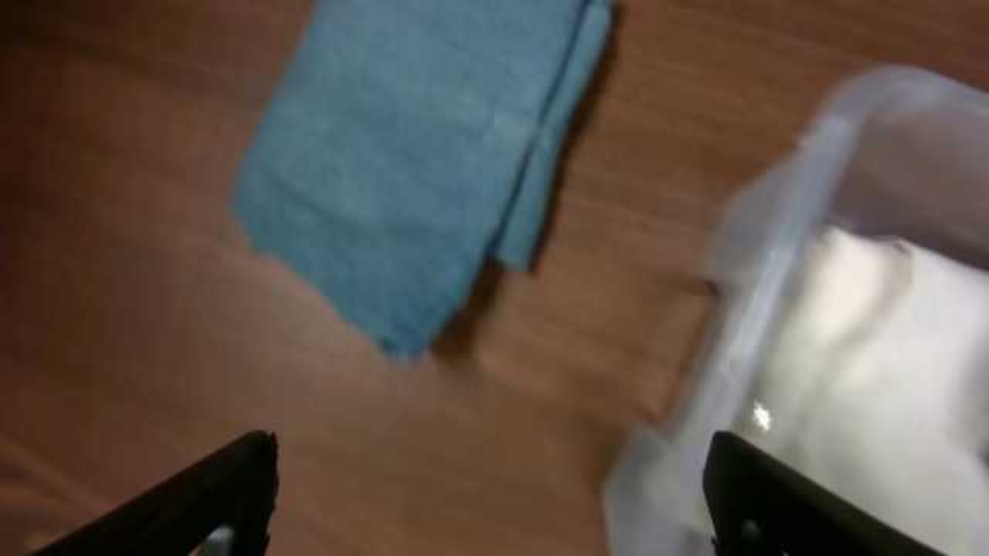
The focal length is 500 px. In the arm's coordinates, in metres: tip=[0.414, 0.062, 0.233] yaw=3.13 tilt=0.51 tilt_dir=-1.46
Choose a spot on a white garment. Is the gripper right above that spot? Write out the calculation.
White garment: pixel (870, 417)
Going straight down, the gripper lands at: (519, 348)
Gap right in the picture ≈ 0.178 m
Gap up in the picture ≈ -0.026 m
Picture right, in the arm's axes = (cos(yaw), sin(yaw)) = (cos(3.13), sin(3.13)) = (-1.000, 0.012)
Picture up, in the arm's axes = (-sin(yaw), cos(yaw)) = (-0.012, -1.000)
Move = gap right × picture right + gap up × picture up = 0.178 × (-1.000, 0.012) + (-0.026) × (-0.012, -1.000) = (-0.178, 0.028) m
New position = tip + move = (0.414, 0.062) + (-0.178, 0.028) = (0.236, 0.090) m
Length of the move = √((-0.178)² + 0.028²) = 0.180 m
Lined up (within 0.02 m)? 0.180 ≥ 0.02, so no
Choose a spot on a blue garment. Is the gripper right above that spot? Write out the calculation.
Blue garment: pixel (396, 175)
Going straight down, the gripper lands at: (519, 348)
Gap right in the picture ≈ -0.072 m
Gap up in the picture ≈ 0.106 m
Picture right, in the arm's axes = (cos(yaw), sin(yaw)) = (cos(3.13), sin(3.13)) = (-1.000, 0.012)
Picture up, in the arm's axes = (-sin(yaw), cos(yaw)) = (-0.012, -1.000)
Move = gap right × picture right + gap up × picture up = -0.072 × (-1.000, 0.012) + 0.106 × (-0.012, -1.000) = (0.071, -0.107) m
New position = tip + move = (0.414, 0.062) + (0.071, -0.107) = (0.485, -0.045) m
Length of the move = √(0.071² + (-0.107)²) = 0.128 m
Lined up (within 0.02 m)? 0.128 ≥ 0.02, so no
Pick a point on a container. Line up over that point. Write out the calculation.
Container: pixel (884, 175)
Going straight down, the gripper lands at: (519, 348)
Gap right in the picture ≈ 0.208 m
Gap up in the picture ≈ 0.103 m
Picture right, in the arm's axes = (cos(yaw), sin(yaw)) = (cos(3.13), sin(3.13)) = (-1.000, 0.012)
Picture up, in the arm's axes = (-sin(yaw), cos(yaw)) = (-0.012, -1.000)
Move = gap right × picture right + gap up × picture up = 0.208 × (-1.000, 0.012) + 0.103 × (-0.012, -1.000) = (-0.209, -0.101) m
New position = tip + move = (0.414, 0.062) + (-0.209, -0.101) = (0.205, -0.039) m
Length of the move = √((-0.209)² + (-0.101)²) = 0.232 m
Lined up before the move (within 0.02 m)? 0.232 ≥ 0.02, so no
